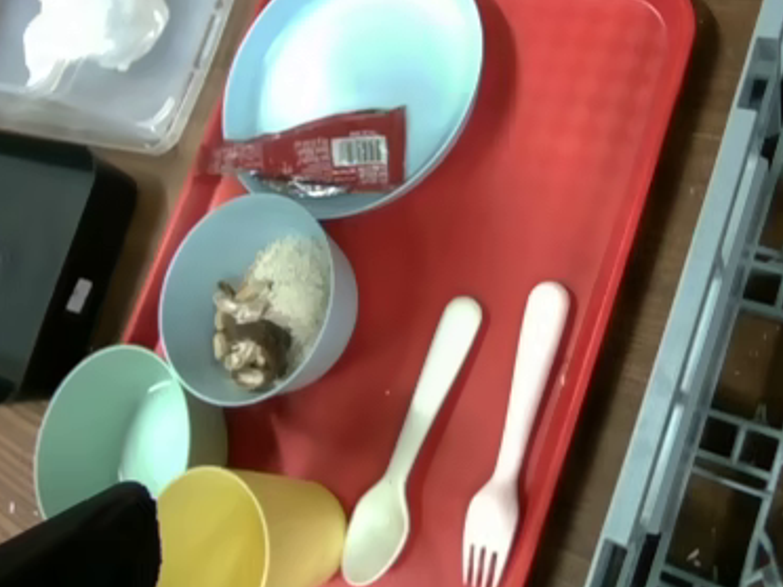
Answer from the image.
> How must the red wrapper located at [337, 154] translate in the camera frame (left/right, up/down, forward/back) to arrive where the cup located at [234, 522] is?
left: 4.3cm, down: 19.9cm and back: 5.1cm
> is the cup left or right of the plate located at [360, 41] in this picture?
left
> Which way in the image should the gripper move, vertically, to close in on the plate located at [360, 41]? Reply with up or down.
up
